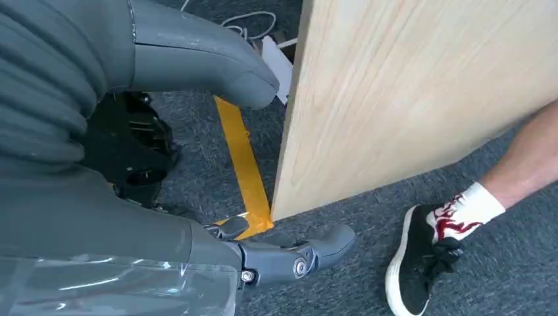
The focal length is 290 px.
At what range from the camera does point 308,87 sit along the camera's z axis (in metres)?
0.26

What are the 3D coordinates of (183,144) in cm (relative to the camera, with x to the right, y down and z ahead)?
(-27.4, -4.4, 80.9)

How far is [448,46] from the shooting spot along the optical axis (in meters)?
0.28

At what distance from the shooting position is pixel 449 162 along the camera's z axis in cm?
82.6

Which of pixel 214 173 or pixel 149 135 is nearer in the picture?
pixel 149 135

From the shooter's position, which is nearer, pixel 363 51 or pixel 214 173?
pixel 363 51

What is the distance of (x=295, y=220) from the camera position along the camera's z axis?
74.8 cm

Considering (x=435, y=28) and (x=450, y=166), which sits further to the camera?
(x=450, y=166)

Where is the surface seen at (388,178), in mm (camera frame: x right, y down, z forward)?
(281, 46, 733)

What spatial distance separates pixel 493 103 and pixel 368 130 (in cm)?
25.9

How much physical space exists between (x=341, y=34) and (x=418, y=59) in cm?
11.4

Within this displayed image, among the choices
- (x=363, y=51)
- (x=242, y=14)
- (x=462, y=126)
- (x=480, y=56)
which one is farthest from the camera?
(x=242, y=14)

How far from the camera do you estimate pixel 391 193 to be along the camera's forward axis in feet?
2.63

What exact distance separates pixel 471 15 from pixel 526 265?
812 mm

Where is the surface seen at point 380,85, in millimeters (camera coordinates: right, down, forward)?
(108, -80, 304)

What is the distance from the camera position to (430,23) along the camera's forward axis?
24.0 cm

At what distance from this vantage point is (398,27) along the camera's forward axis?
0.757 ft

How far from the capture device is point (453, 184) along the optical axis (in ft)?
2.73

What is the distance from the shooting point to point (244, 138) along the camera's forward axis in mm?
836

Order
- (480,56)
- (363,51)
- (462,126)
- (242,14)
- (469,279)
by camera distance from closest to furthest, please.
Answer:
(363,51), (480,56), (462,126), (469,279), (242,14)

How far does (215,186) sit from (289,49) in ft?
1.78

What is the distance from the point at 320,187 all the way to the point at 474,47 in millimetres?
369

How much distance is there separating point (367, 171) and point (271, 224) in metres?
0.28
